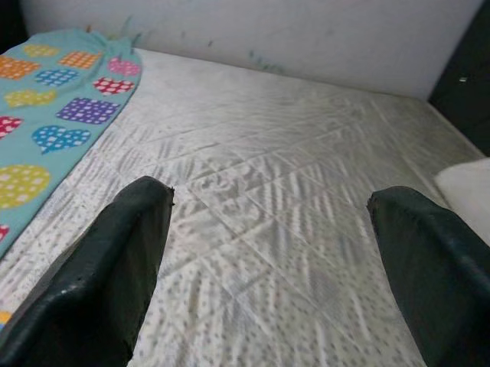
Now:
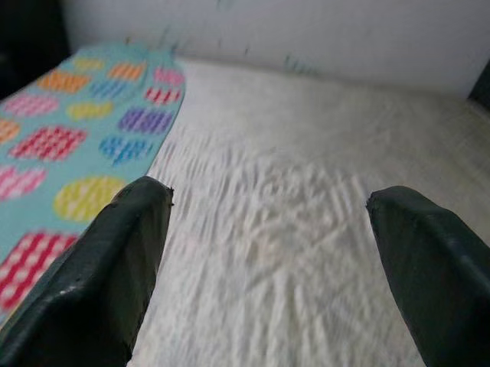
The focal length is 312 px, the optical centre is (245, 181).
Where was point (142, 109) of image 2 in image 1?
[89, 99]
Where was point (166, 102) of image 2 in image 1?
[116, 93]
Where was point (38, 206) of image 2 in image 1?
out of view
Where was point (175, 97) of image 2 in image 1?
[127, 88]
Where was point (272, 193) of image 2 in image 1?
[204, 187]
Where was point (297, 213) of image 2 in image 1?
[224, 207]
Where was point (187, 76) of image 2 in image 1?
[146, 68]
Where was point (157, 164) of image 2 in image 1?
[91, 154]
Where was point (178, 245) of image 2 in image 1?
hidden
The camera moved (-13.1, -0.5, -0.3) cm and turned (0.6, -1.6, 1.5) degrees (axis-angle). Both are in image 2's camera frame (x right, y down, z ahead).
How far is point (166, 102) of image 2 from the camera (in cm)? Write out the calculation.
In image 1: (116, 93)
Lens distortion: small
Without the rotation = (116, 93) rotated by (-0.6, 1.6, -1.5) degrees = (124, 101)
Parallax in x = 124 - 166 = -42 px
Pixels from centre = 124 - 245 = -121 px
Depth = (focal length · move right - pixels from centre · move ahead) / parallax = (312 · (-13.1) - (-121) · (-0.3)) / (-42) = (-4087.2 - 36.3) / (-42) = -4123.5 / (-42) = 98.2 cm
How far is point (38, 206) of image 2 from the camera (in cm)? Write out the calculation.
In image 1: out of view, so can't triangulate
Estimated depth ≈ 57.6 cm
